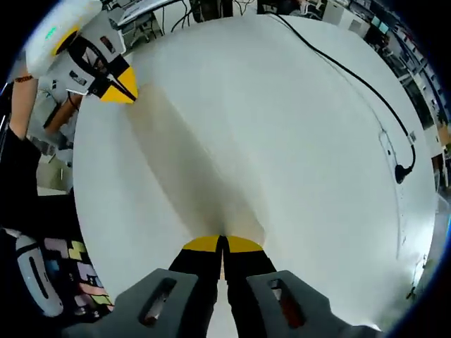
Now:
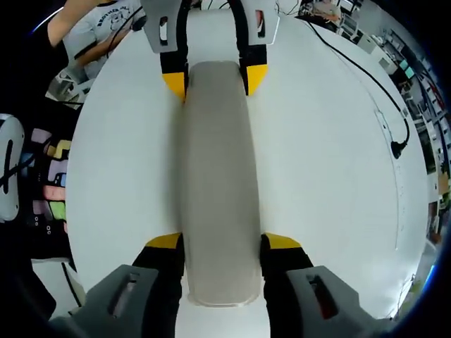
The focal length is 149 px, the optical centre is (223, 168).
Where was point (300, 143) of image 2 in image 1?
[300, 247]
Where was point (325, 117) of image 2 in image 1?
[329, 200]
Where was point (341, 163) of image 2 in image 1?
[340, 242]
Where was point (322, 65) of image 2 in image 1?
[320, 98]
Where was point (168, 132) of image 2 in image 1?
hidden
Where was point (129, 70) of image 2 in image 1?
[101, 178]
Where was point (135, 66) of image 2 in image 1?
[105, 172]
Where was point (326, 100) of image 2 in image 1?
[330, 170]
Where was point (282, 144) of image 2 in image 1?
[284, 256]
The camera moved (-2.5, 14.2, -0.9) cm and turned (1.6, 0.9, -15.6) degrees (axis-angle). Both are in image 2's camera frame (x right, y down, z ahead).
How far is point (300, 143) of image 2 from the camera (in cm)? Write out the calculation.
Same point in image 1: (300, 247)
Lens distortion: too large to triangulate
Depth ≈ 14.4 cm
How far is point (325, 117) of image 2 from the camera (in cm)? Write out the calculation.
Same point in image 1: (329, 200)
Lens distortion: too large to triangulate
Depth ≈ 15.4 cm
